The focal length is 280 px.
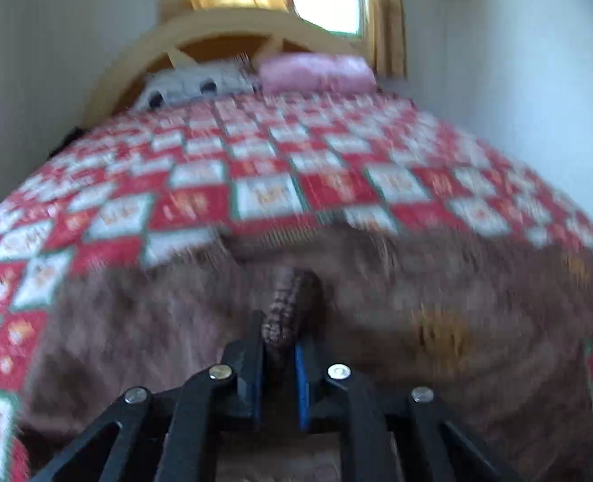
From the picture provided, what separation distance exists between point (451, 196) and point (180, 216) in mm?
370

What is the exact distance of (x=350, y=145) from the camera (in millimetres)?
502

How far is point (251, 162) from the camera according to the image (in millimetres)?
428

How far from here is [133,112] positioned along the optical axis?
42.41 inches

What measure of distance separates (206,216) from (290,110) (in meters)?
0.605

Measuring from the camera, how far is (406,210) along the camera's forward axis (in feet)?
1.039

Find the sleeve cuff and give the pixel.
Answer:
(290, 303)

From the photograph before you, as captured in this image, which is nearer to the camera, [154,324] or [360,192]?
[154,324]

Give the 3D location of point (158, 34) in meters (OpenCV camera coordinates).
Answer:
(-0.730, -1.170, 1.058)

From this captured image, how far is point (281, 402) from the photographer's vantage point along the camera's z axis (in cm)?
13.5

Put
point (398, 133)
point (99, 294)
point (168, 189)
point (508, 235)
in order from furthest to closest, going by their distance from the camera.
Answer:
point (398, 133) → point (168, 189) → point (508, 235) → point (99, 294)

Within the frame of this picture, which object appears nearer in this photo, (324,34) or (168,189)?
(168,189)

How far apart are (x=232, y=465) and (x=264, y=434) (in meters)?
0.026

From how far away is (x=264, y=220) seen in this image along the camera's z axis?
29.4cm

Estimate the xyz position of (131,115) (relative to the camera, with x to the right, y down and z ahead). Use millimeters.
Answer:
(-764, -607, 1021)

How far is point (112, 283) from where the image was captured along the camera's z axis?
18.9 cm

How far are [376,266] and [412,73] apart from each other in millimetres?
1877

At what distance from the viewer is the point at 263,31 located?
1.196m
